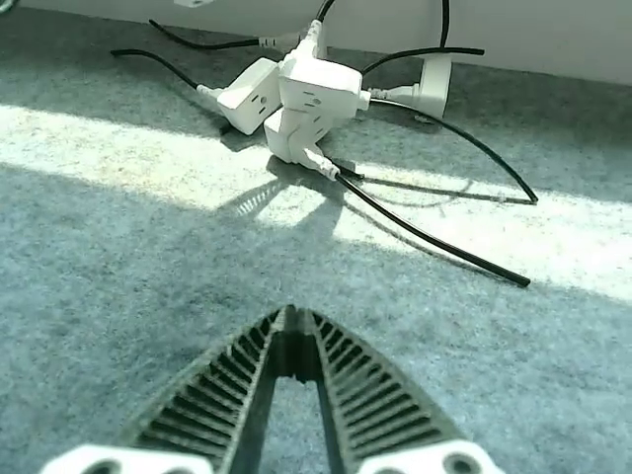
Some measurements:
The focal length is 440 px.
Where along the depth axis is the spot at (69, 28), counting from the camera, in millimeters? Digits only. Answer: 441
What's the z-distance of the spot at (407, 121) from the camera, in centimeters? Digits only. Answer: 34.5
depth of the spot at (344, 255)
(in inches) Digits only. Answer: 10.0
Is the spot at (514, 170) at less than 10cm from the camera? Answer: no
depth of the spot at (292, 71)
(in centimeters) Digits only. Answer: 25.7
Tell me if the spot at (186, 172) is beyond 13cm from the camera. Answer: yes
